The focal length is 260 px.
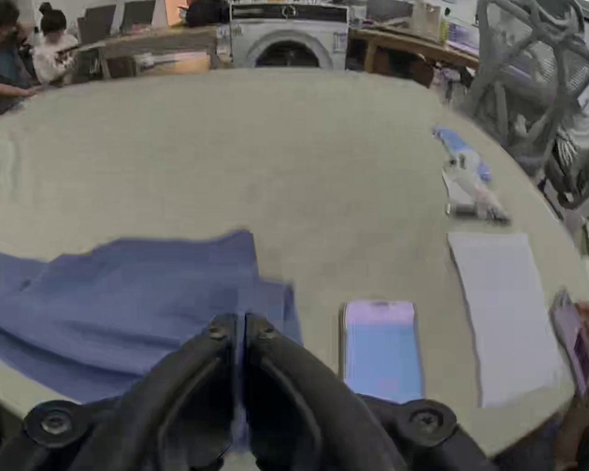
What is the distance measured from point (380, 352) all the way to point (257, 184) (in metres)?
0.25

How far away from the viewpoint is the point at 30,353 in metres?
0.12

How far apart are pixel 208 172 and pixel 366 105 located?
0.47m

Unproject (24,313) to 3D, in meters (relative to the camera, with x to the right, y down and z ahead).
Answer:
(-0.235, 0.084, 0.138)

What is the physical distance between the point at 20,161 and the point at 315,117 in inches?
27.74

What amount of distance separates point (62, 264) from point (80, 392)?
0.465 ft

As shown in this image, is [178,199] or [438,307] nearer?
[438,307]

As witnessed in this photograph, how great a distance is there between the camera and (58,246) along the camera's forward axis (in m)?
0.23

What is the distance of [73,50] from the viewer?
2.497ft

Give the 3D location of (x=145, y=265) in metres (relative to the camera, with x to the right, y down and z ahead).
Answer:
(-0.134, 0.031, 0.209)

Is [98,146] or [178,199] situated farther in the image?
[98,146]

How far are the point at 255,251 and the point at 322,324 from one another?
99 mm

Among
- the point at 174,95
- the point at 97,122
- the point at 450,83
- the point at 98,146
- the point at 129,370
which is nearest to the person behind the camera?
the point at 129,370

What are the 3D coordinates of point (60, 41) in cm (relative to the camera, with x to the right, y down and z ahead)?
(-172.8, -148.9, 99.5)

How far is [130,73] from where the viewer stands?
1.31m

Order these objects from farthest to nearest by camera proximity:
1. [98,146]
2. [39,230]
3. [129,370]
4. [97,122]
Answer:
[97,122] > [98,146] > [39,230] > [129,370]

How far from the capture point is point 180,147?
39.8cm

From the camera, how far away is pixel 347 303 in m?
0.23

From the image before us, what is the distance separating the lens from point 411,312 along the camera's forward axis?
0.23 m

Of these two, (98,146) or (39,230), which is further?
(98,146)

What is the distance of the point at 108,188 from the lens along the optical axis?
31.1 centimetres

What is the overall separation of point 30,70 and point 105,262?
2.20m

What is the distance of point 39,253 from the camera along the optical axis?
0.706ft
